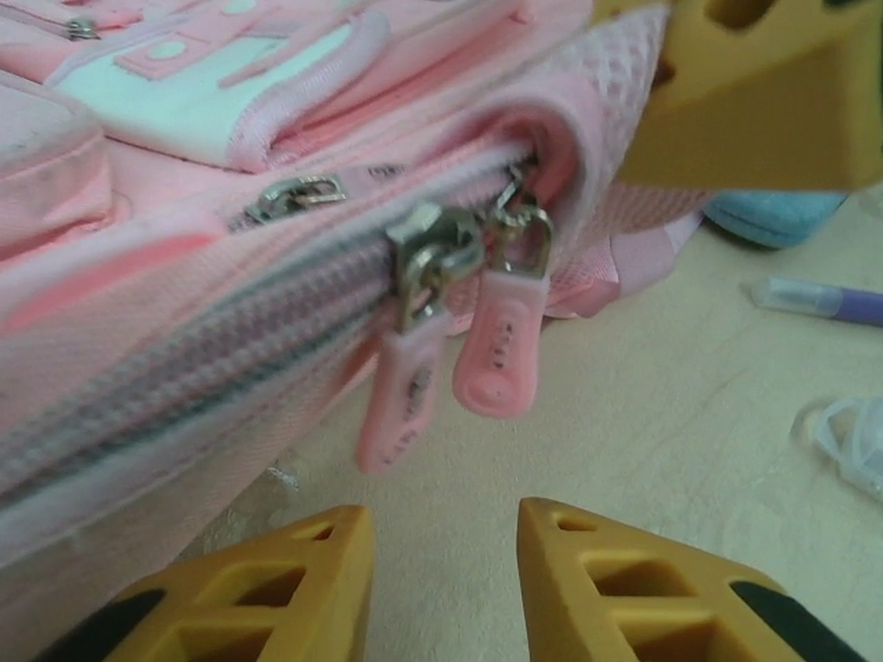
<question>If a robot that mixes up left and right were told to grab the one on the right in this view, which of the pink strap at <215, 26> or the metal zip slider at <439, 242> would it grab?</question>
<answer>the pink strap</answer>
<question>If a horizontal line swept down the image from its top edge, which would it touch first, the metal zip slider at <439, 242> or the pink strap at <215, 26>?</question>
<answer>the pink strap</answer>
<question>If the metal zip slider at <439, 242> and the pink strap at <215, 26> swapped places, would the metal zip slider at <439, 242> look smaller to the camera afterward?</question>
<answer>yes</answer>
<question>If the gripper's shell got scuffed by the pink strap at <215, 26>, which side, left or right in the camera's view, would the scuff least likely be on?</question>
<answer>right</answer>
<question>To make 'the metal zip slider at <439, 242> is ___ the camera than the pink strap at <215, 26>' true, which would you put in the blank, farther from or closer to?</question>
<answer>closer to</answer>
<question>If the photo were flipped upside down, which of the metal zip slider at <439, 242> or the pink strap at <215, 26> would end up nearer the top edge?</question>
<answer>the metal zip slider</answer>
